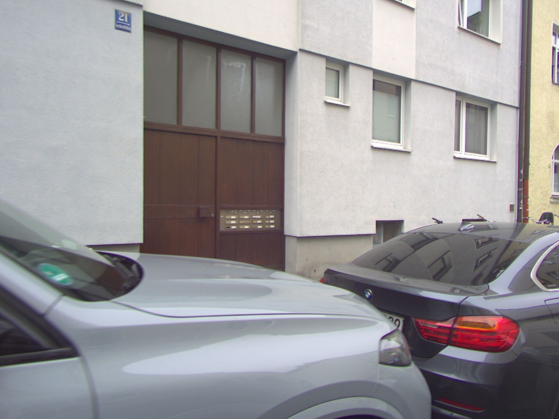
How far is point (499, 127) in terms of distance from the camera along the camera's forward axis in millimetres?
9259

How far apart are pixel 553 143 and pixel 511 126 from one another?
10.1 feet

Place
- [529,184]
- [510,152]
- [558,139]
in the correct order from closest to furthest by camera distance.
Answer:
1. [510,152]
2. [529,184]
3. [558,139]

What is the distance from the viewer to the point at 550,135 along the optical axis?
10723mm

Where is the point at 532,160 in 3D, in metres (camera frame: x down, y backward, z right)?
(-1.33, -10.23, 7.45)

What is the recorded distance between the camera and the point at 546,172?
10.7 m

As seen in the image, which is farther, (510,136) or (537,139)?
(537,139)

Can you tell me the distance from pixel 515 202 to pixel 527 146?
1.80m

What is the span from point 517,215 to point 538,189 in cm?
149

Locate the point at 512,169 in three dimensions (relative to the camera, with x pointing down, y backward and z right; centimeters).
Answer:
(-100, -955, 643)

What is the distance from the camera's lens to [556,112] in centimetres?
1083

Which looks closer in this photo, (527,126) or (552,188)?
(527,126)

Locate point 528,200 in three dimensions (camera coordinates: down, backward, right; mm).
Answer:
(-249, -10120, 7246)

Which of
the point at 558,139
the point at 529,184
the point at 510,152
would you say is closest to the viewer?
the point at 510,152

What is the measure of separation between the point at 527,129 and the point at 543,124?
36.1 inches

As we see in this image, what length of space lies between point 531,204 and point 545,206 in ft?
2.75

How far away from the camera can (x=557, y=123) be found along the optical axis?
10.9 meters

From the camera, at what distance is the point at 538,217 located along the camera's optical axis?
9.86 m

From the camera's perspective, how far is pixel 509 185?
31.2 feet

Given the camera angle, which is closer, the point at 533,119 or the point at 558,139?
the point at 533,119

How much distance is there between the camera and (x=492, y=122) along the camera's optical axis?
29.9ft

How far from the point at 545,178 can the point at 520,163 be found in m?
1.64

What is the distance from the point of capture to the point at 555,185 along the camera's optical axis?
11.5 meters
